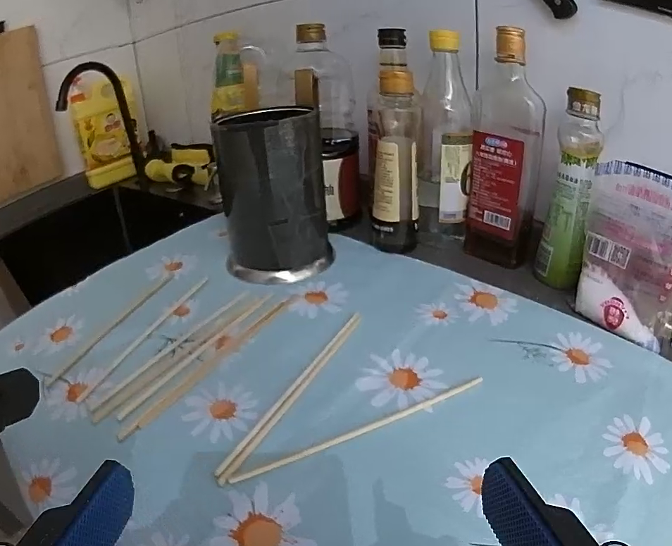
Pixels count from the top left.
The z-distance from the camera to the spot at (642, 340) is 32.5 cm.
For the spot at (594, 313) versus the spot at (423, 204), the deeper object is the spot at (423, 204).
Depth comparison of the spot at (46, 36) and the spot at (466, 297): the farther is the spot at (46, 36).
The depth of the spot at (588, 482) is 21.9 cm.
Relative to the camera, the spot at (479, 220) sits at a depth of 45.9 cm.
